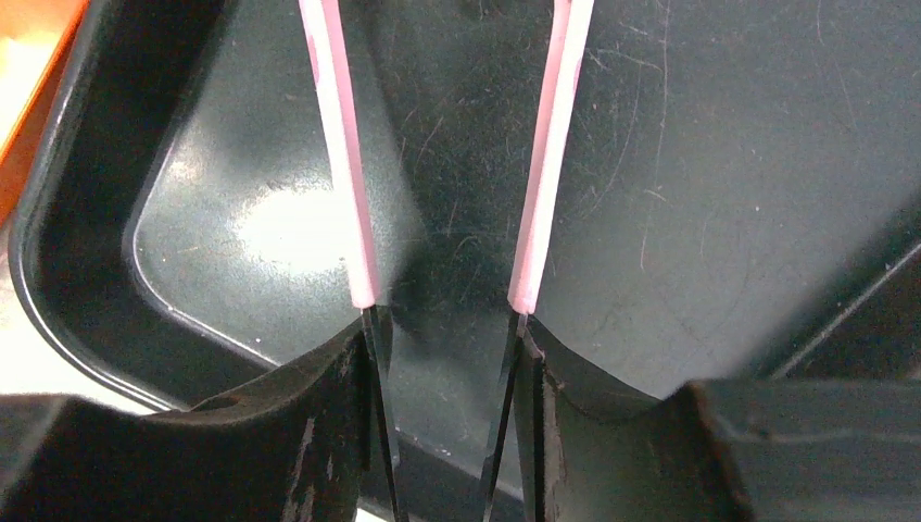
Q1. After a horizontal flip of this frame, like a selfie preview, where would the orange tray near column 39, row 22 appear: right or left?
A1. Right

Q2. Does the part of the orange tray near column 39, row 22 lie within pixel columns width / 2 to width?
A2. No

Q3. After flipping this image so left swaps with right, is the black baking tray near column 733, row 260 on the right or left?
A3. Left

